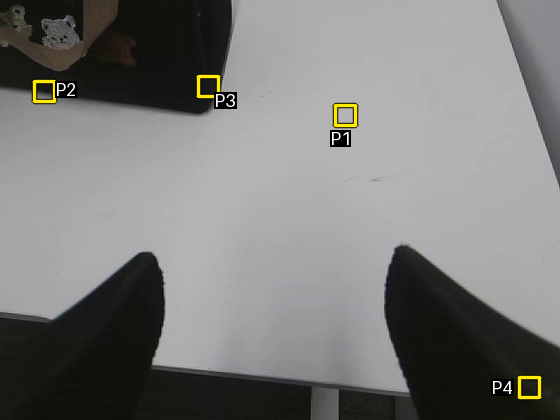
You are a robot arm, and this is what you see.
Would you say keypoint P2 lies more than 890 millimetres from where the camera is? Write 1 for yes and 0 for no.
0
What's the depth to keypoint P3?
389 millimetres
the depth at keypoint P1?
420 millimetres
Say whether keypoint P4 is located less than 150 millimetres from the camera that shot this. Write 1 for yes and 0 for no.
1
